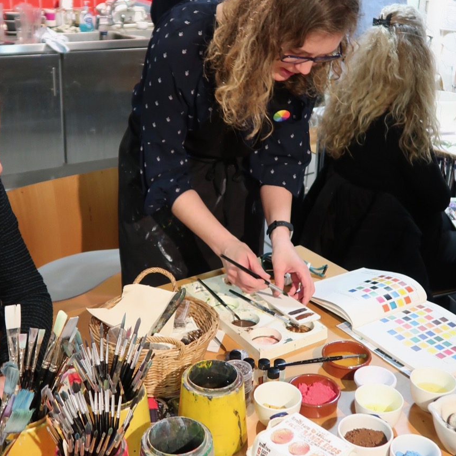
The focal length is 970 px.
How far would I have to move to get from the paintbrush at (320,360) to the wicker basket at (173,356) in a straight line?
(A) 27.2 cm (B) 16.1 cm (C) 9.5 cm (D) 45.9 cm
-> A
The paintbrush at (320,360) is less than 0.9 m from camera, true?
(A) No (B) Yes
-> A
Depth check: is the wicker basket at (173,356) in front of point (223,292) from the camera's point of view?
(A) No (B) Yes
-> B
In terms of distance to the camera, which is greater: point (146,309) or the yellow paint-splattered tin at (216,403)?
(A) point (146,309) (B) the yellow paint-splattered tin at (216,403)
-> A
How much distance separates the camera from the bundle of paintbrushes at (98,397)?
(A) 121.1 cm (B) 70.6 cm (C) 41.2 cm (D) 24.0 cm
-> A
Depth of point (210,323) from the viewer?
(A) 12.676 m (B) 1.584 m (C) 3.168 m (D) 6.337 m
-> B
